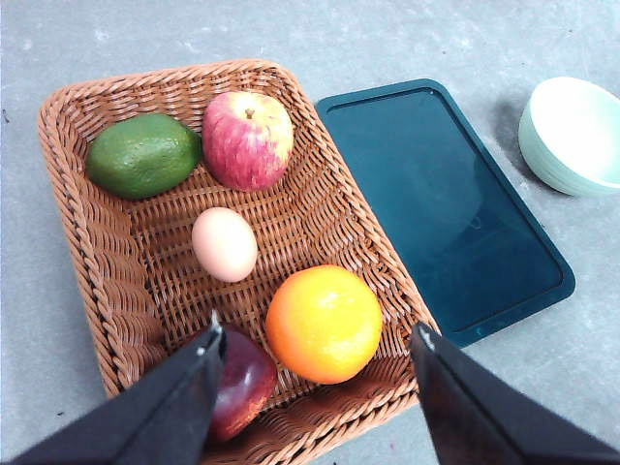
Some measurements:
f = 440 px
Query: If this photo were printed on clear film and viewed from the front, would the apple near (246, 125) be on the left or right of the green fruit near (145, 154)?
Result: right
Query: Is the horizontal gap from the green fruit near (145, 154) to the right edge bigger than half the image width?
Result: yes
